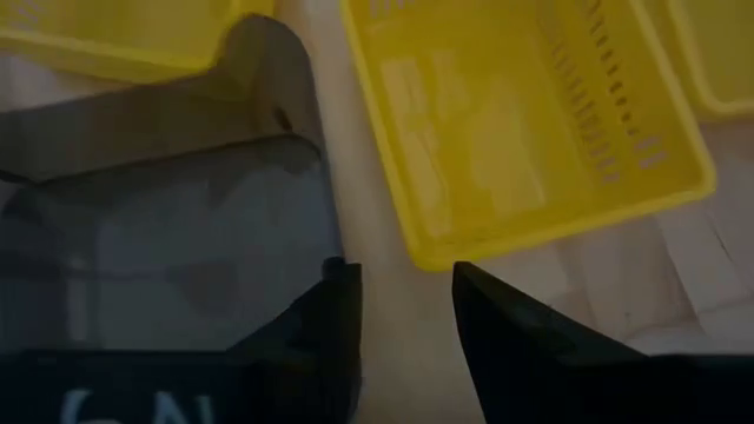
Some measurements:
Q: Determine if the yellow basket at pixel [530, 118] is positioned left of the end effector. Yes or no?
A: No.
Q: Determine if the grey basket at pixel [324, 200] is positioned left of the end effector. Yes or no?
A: Yes.
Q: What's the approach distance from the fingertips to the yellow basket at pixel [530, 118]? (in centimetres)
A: 11 cm.
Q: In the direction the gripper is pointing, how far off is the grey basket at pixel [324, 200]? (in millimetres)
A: 89 mm.
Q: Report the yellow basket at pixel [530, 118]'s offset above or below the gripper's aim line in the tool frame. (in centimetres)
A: 4 cm up.
